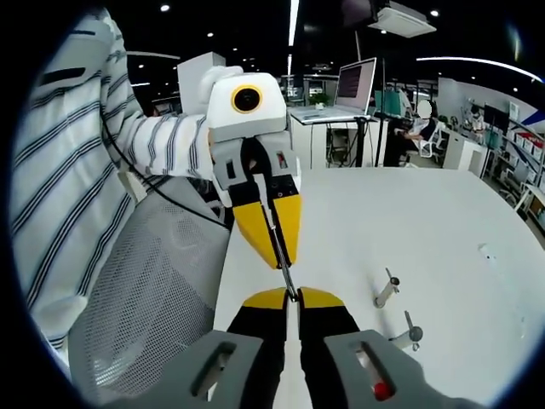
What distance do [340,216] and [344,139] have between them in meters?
2.59

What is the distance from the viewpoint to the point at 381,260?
27.5 centimetres

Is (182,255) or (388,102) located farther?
(388,102)

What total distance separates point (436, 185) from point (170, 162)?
0.77 m

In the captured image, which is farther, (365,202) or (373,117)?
(373,117)

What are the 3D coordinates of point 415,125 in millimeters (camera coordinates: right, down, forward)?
(1806, -1144, 1802)

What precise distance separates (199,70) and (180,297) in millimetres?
5150

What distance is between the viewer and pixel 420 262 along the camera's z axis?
25.3 centimetres

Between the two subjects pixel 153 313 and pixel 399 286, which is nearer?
pixel 153 313

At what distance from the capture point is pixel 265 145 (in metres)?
0.16

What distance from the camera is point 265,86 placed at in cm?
13.0

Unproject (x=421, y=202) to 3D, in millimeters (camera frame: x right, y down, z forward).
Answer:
(390, -18, 401)

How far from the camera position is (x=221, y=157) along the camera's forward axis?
15.4 cm

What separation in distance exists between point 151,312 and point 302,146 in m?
1.98

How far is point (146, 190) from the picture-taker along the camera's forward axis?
0.23 meters

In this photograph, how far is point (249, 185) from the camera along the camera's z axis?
0.14 m

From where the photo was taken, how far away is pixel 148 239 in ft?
0.71

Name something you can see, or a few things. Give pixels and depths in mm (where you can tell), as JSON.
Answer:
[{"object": "laptop", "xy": [353, 85], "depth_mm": 605}, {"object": "thin cotter pin", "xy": [288, 277]}]
